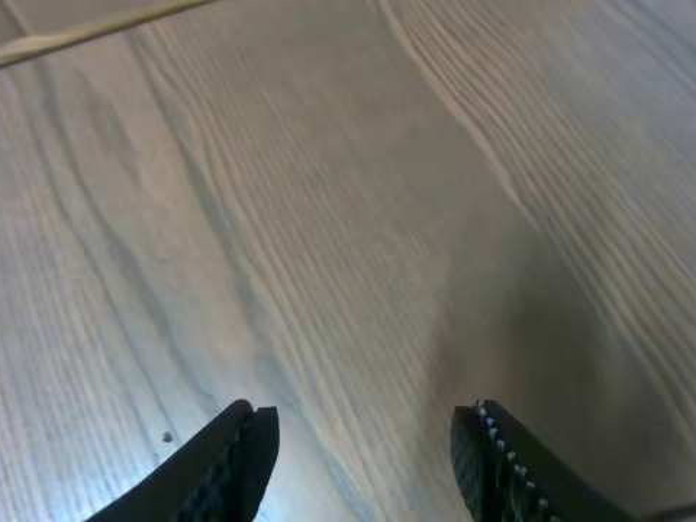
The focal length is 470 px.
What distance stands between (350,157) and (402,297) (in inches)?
4.29

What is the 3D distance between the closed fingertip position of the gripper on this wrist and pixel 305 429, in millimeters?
183

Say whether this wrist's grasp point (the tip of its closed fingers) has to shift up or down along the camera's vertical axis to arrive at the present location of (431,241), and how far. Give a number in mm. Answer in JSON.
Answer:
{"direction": "up", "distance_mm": 47}

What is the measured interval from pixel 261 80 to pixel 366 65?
8.1cm

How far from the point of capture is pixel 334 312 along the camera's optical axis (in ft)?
0.96

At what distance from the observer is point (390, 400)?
0.27 m

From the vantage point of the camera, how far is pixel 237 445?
0.08 meters

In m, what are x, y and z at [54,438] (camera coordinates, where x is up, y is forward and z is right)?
(-0.097, 0.261, -0.160)

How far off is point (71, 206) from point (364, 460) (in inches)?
9.65

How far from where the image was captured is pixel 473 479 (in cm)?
9.2

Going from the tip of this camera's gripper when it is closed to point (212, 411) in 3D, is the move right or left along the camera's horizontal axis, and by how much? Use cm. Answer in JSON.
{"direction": "left", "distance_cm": 7.9}

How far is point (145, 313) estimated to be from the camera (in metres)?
0.29

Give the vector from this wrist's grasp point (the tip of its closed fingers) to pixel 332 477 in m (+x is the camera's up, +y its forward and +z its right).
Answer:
(-0.085, 0.162, -0.011)

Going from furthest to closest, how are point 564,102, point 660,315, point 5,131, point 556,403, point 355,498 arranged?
point 564,102 → point 5,131 → point 660,315 → point 556,403 → point 355,498

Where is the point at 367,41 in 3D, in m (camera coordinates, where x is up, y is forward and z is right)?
(0.176, 0.376, 0.016)

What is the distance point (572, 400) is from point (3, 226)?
0.37 m

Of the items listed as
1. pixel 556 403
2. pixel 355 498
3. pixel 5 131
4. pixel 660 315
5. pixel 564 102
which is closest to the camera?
pixel 355 498

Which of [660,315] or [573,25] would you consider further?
[573,25]

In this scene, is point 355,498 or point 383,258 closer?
point 355,498

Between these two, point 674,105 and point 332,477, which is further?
point 674,105

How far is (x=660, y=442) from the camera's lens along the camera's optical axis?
0.27 metres

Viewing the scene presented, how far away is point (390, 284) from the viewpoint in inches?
11.79

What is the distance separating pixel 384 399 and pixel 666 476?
0.17 meters

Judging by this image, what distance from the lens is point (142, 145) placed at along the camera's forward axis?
1.088ft

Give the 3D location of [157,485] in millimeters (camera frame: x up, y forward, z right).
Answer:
(-29, 62, -25)

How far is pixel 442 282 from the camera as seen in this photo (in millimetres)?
302

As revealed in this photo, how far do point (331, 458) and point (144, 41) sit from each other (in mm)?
333
